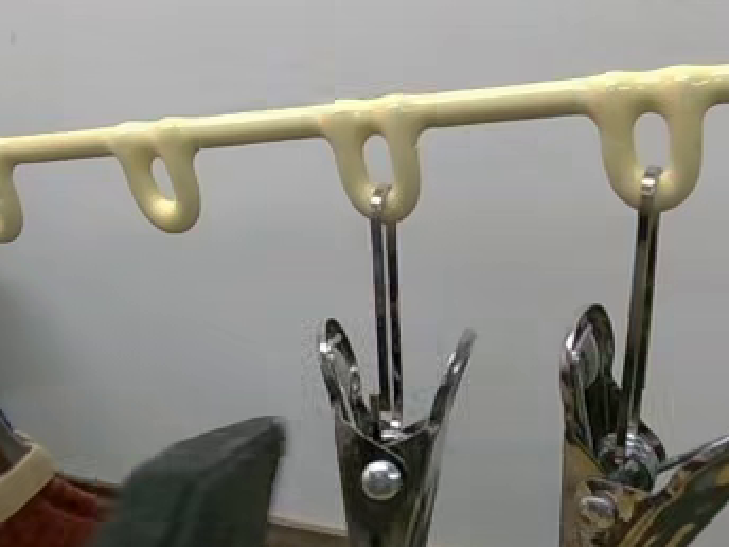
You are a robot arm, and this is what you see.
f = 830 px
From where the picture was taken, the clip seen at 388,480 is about 147 mm away.
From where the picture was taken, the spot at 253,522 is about 94 mm away.
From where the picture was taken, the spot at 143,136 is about 151 mm away.
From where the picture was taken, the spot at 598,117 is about 134 mm away.
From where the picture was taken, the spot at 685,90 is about 125 mm away.
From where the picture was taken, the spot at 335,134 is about 142 mm away.
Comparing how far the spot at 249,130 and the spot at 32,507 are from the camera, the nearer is the spot at 249,130.
